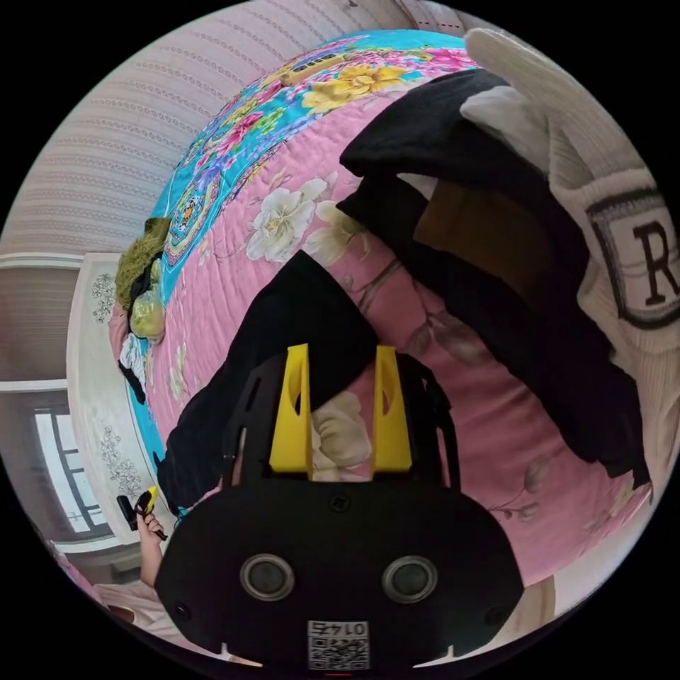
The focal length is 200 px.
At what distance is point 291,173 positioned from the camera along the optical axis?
0.686ft

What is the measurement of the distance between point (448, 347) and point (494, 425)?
7.8 centimetres

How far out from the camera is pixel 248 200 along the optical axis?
0.834ft

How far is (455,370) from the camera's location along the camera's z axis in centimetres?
14.3

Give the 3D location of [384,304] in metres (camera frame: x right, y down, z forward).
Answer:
(0.040, -0.035, 0.163)

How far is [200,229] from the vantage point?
0.341 metres

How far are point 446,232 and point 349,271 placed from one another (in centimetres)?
10.1

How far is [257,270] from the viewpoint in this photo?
23.1cm

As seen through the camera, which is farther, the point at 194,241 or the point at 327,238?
the point at 194,241

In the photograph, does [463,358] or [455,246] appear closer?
[455,246]

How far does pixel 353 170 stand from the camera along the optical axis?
125mm

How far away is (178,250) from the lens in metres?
0.395

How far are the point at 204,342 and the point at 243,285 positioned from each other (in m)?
0.143

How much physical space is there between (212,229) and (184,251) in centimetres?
14.4

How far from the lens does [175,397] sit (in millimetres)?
400

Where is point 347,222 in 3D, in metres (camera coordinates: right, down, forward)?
(0.010, -0.119, 0.172)

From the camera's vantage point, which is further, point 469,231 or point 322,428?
point 322,428

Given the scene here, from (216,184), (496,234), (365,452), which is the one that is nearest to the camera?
(496,234)

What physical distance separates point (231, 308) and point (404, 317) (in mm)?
232

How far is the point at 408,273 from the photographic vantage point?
0.152 meters

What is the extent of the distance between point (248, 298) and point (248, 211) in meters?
0.150

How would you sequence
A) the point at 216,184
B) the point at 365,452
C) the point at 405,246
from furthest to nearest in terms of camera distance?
1. the point at 216,184
2. the point at 365,452
3. the point at 405,246

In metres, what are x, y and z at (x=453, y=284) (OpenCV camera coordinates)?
(0.076, -0.040, 0.113)
